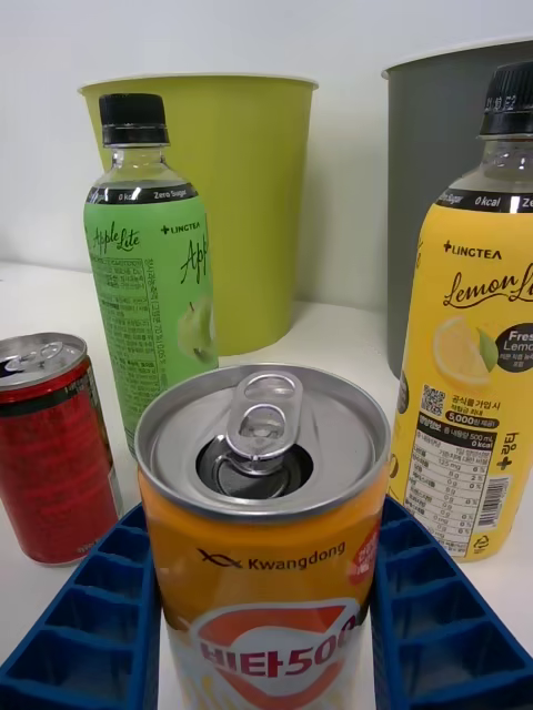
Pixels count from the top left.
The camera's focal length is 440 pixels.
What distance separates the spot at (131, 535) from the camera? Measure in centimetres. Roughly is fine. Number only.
12
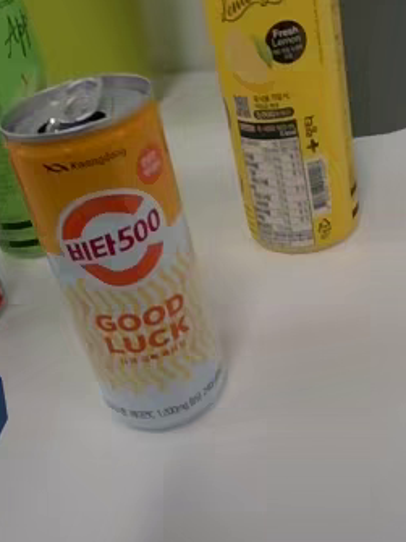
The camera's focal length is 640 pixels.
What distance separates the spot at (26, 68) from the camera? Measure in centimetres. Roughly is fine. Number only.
34
